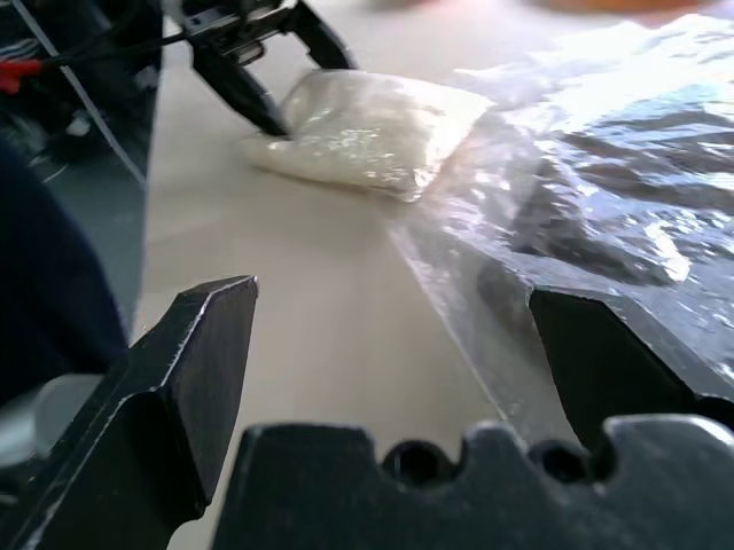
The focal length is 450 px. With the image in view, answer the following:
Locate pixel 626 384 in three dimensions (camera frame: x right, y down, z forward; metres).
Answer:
(0.041, 0.017, 0.069)

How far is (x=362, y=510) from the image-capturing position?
43 millimetres

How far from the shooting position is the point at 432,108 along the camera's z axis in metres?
0.242

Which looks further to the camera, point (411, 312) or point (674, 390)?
point (411, 312)

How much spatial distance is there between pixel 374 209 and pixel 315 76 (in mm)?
110

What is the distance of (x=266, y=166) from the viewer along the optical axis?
0.270 metres

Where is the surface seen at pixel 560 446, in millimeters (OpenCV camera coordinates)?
(24, 21, 54)

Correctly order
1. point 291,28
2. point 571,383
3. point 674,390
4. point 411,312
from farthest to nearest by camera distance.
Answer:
point 291,28 > point 411,312 > point 571,383 > point 674,390

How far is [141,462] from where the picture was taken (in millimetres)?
62

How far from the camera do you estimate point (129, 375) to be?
0.061 m

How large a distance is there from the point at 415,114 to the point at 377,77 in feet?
0.154

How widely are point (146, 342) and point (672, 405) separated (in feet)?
0.245

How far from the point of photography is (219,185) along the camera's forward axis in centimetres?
27.5

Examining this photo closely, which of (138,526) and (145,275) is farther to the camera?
(145,275)

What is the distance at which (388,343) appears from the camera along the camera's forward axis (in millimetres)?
179

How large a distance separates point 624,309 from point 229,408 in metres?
0.070

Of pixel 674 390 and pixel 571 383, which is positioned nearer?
pixel 674 390

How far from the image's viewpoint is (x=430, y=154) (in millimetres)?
226

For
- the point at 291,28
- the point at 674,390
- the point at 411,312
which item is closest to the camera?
the point at 674,390

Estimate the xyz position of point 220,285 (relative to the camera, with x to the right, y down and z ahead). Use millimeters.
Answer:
(-27, 2, 87)

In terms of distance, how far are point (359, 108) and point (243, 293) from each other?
18.8cm

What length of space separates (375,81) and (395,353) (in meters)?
0.168

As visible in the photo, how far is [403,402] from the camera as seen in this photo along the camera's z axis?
6.33 inches
